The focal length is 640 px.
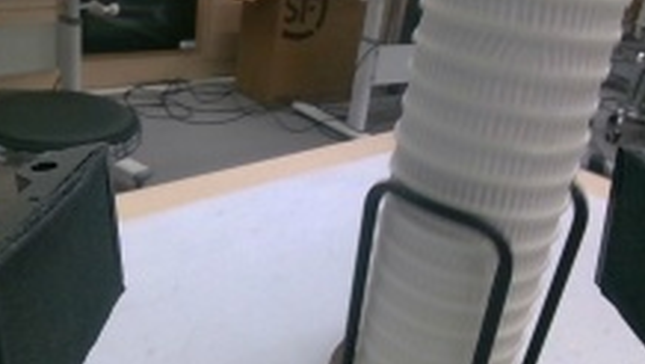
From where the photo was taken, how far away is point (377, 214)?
1.022ft

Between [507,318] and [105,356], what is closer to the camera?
[507,318]

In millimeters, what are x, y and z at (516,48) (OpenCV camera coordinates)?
(68, -47, 229)

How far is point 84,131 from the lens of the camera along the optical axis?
3.783 ft

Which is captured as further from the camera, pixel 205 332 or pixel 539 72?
pixel 205 332

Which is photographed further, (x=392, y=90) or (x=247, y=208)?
(x=392, y=90)

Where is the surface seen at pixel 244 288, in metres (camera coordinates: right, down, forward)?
(-0.050, 0.068, 0.408)

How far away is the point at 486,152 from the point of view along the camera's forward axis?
24.5 centimetres

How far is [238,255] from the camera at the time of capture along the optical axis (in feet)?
1.449

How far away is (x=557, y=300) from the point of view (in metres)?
0.312

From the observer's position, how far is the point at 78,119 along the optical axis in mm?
1198

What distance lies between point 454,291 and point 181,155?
1.986m

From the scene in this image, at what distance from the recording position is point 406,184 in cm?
27.1

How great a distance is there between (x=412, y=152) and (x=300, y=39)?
8.121 ft

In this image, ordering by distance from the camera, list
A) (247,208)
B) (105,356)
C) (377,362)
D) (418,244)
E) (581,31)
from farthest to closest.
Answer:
(247,208), (105,356), (377,362), (418,244), (581,31)

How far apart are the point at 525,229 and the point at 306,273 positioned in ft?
0.668

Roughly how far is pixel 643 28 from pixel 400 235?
3.172 m

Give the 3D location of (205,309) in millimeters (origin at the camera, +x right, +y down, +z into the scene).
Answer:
(-70, 76, 381)

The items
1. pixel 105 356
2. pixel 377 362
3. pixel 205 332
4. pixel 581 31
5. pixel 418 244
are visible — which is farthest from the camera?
pixel 205 332

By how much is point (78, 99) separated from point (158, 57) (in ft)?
5.022

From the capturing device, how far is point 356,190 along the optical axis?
1.866 feet

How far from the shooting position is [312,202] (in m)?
0.535

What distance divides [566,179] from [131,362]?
0.229 m
